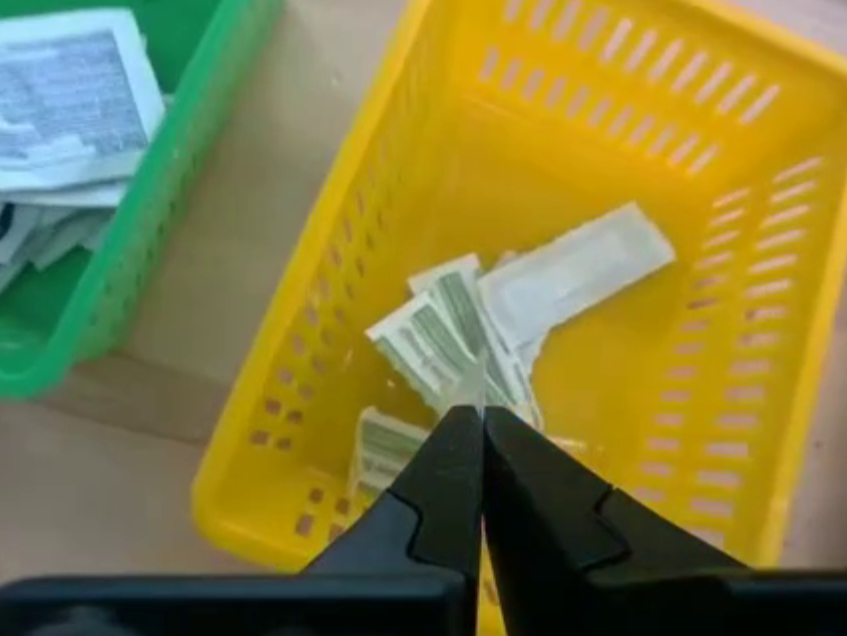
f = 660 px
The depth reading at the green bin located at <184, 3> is 0.19 meters.
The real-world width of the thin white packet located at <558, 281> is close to 0.02 meters.
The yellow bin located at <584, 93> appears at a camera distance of 0.19 meters.
